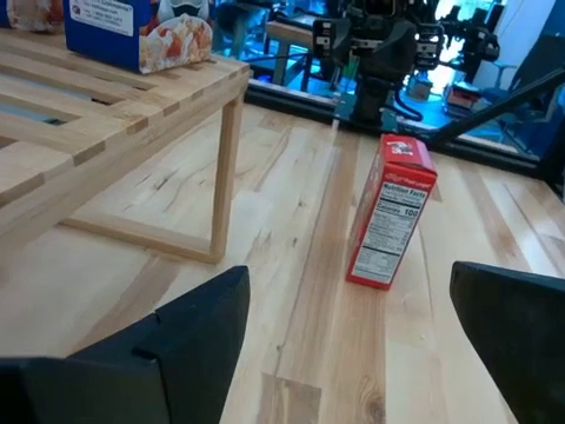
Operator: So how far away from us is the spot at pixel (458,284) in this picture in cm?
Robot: Around 9.8 cm
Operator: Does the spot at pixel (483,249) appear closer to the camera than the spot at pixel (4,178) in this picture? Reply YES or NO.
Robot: NO
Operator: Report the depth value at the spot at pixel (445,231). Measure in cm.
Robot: Around 47.6 cm
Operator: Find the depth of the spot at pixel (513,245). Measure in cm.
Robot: Around 47.4 cm
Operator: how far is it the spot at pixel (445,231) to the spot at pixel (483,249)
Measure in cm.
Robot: Around 5.0 cm
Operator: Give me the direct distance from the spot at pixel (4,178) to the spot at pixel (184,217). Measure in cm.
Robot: Around 29.4 cm
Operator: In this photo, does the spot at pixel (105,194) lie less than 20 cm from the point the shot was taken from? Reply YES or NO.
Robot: NO
